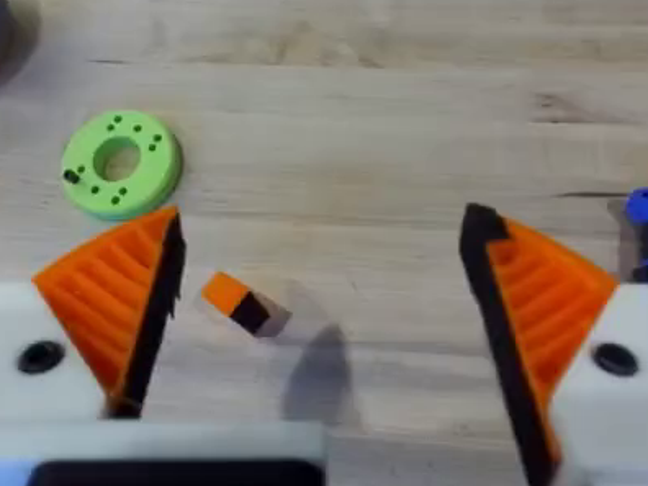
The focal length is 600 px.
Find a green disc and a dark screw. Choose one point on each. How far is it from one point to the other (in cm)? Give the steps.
Green disc: at (118, 133), depth ≈ 46.4 cm
Dark screw: at (41, 354), depth ≈ 14.5 cm
Offset in the image plane ≈ 12.2 cm
Depth offset = 46.4 − 14.5 = 31.9 cm
Total distance = √(offset in the image plane² + depth offset²) = √(12.2² + 31.9²) = 34.2 cm
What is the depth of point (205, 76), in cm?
50.0
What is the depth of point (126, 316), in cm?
16.4
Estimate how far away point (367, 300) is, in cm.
42.0
